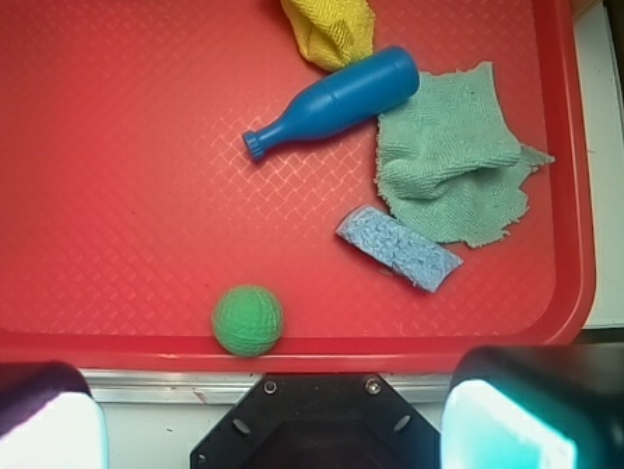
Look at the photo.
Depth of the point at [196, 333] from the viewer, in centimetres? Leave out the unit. 28.3
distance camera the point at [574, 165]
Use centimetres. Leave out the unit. 29.8
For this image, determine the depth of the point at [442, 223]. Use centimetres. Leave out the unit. 29.6
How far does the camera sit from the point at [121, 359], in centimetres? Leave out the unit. 26.9
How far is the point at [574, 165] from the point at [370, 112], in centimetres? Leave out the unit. 13.3
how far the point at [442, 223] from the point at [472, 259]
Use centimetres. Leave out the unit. 3.1
